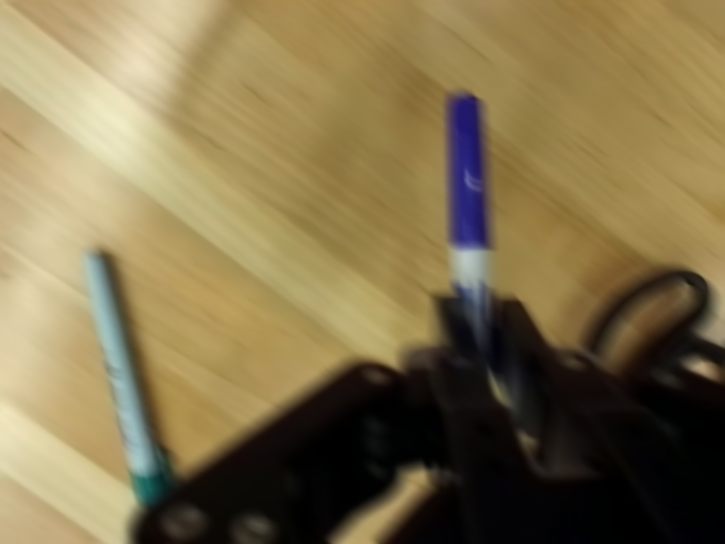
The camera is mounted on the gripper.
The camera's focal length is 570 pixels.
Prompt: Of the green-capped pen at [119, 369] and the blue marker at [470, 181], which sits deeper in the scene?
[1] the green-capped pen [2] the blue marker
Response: 1

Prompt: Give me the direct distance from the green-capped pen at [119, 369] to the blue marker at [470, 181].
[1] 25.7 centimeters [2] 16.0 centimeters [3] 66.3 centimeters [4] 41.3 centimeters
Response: 2

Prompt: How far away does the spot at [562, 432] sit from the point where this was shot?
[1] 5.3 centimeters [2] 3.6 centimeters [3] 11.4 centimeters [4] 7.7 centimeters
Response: 3

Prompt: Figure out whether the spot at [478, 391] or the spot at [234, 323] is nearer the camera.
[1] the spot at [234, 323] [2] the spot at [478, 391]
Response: 2

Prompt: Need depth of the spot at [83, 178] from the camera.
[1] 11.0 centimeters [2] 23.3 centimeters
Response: 2

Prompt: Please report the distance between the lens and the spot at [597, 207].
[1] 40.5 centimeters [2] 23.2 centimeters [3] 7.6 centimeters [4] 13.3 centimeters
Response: 2

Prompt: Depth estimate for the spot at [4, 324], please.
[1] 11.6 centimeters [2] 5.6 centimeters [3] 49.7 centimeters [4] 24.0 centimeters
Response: 4

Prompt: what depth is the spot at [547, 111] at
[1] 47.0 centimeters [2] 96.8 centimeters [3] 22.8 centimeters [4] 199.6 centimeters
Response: 3

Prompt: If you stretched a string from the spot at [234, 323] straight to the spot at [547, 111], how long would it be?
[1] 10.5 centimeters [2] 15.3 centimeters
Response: 2

